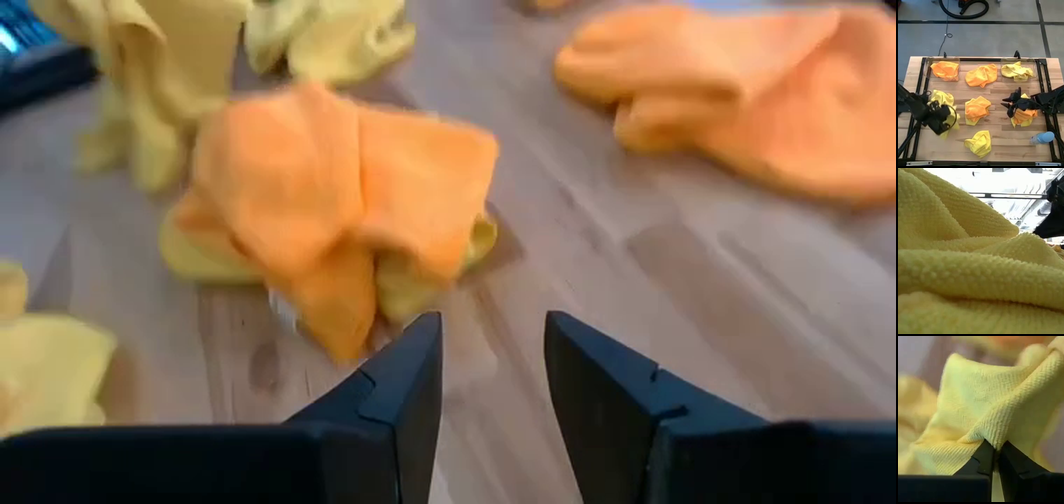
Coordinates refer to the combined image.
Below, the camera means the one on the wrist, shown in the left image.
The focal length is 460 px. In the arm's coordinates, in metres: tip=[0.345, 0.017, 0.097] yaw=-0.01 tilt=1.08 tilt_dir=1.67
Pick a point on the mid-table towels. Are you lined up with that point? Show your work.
Mid-table towels: pixel (337, 211)
Going straight down, the gripper lands at: (533, 461)
Gap right in the picture ≈ -0.074 m
Gap up in the picture ≈ 0.093 m
Picture right, in the arm's axes = (cos(yaw), sin(yaw)) = (cos(-0.01), sin(-0.01)) = (1.000, -0.010)
Picture up, in the arm's axes = (-sin(yaw), cos(yaw)) = (0.010, 1.000)
Move = gap right · picture right + gap up · picture up = -0.074 · (1.000, -0.010) + 0.093 · (0.010, 1.000) = (-0.073, 0.094) m
Goal = tip + move = (0.345, 0.017) + (-0.073, 0.094) = (0.272, 0.111) m
Length of the move = √((-0.073)² + 0.094²) = 0.119 m
Lined up (within 0.02 m)? 0.119 ≥ 0.02, so no
